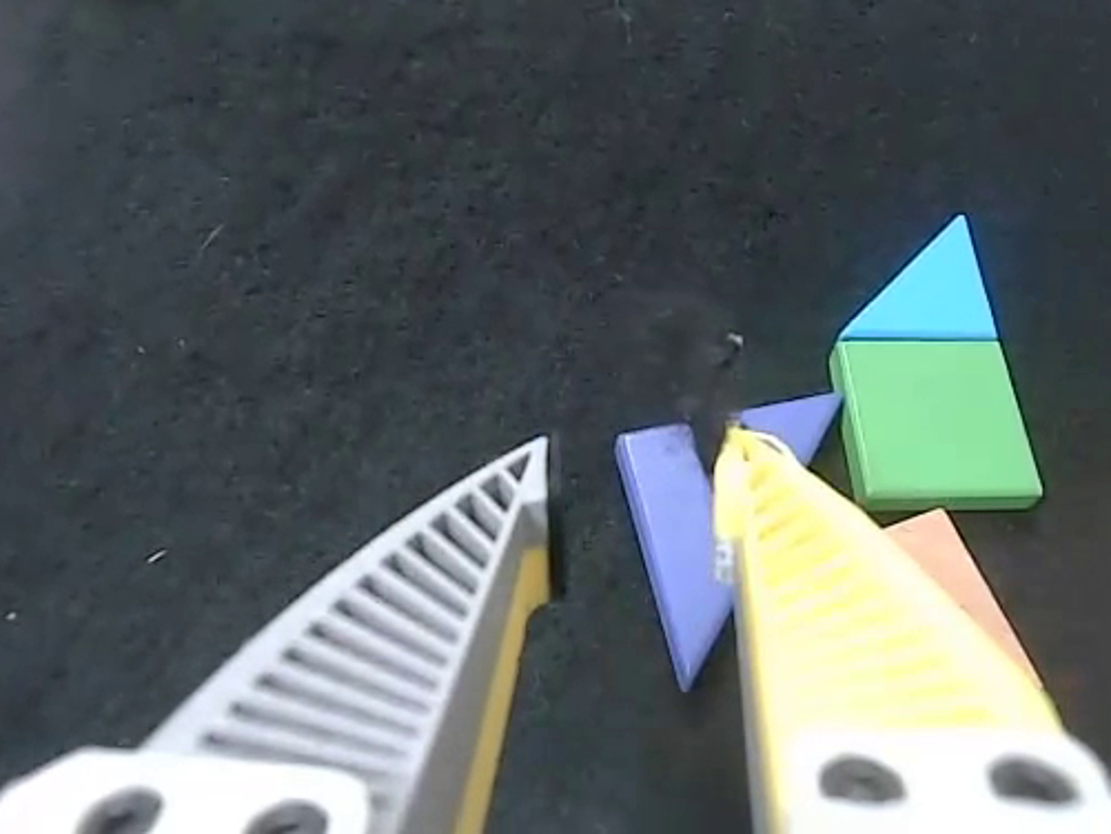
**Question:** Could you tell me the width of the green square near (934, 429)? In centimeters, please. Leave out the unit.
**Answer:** 3.5

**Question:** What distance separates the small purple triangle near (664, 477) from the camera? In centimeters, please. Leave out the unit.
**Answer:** 18.5

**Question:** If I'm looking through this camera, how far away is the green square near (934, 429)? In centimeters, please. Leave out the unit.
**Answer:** 19.4

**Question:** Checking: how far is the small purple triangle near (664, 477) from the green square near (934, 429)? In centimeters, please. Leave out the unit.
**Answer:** 5.4

